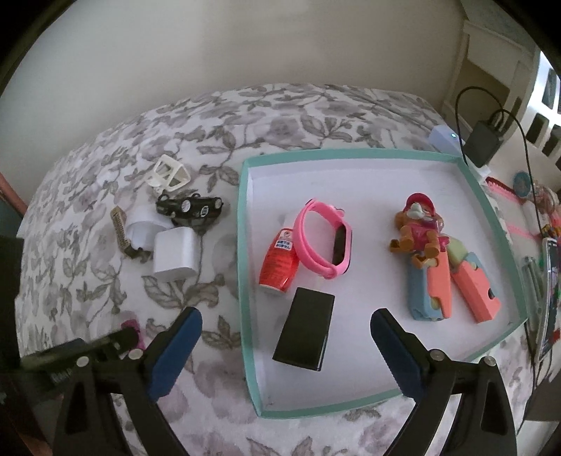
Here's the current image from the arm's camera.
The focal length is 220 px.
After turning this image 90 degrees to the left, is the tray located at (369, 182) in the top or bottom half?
Top
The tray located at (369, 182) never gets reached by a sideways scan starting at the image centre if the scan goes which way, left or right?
Left
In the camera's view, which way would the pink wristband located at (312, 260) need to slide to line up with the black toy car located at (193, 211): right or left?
Left
